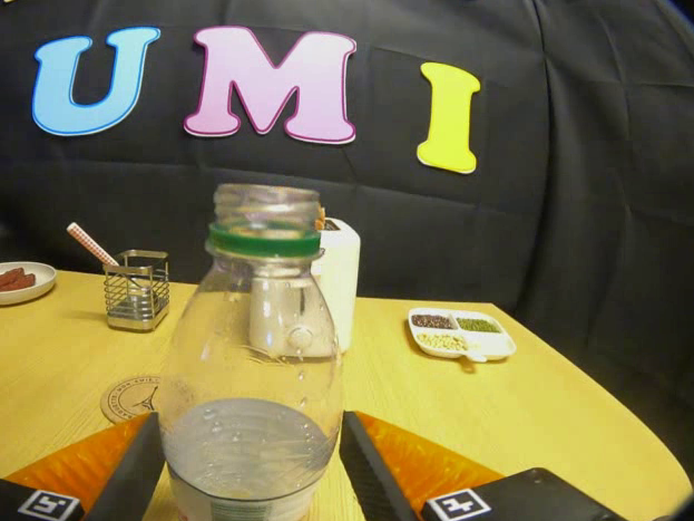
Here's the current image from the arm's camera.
1. i need the depth for the table @ (540, 413)
(in inches) Use a full sentence.
In this image, the depth of the table @ (540, 413) is roughly 13.0 inches.
2. Is the coaster @ (128, 398) less than 4.7 inches from the camera? Return a boolean.
False
3. Tell me the distance between the camera and the bottle @ (251, 378). (in inches) Use a full sentence.
From the viewpoint of this photo, the bottle @ (251, 378) is 3.8 inches away.
4. Pixel (95, 388) is how far from the camera, in inches? Use a full sentence.
The range from the camera to pixel (95, 388) is 10.2 inches.
5. Does pixel (132, 375) or pixel (49, 290) sit farther from the camera? Use a full sentence.
Of the two, pixel (132, 375) and pixel (49, 290), the farther is pixel (49, 290).
6. What is the depth value of pixel (148, 196), in inches? Use a full sentence.
The distance from the camera to pixel (148, 196) is 24.7 inches.
7. Depth of pixel (97, 308) from the viewer, in inches? Use a full sentence.
By my estimate, pixel (97, 308) is 17.2 inches from the camera.
